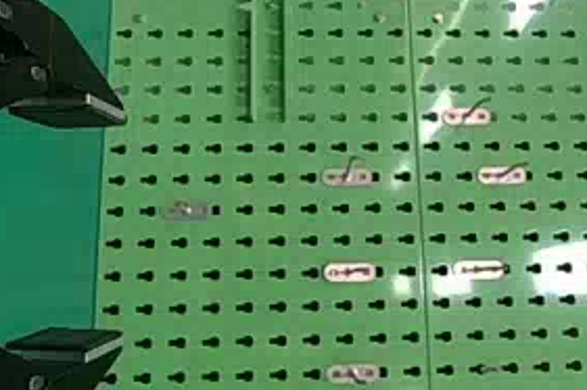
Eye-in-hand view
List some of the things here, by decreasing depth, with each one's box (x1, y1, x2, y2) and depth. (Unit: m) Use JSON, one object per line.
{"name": "beige hook plate", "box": [443, 108, 491, 125], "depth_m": 0.815}
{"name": "beige hook plate", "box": [478, 167, 529, 186], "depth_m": 0.801}
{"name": "beige hook plate", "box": [322, 169, 374, 188], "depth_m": 0.791}
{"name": "beige hook plate", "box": [453, 261, 508, 282], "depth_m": 0.777}
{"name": "beige hook plate", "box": [324, 263, 376, 284], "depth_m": 0.764}
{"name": "beige hook plate", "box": [326, 365, 380, 384], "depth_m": 0.756}

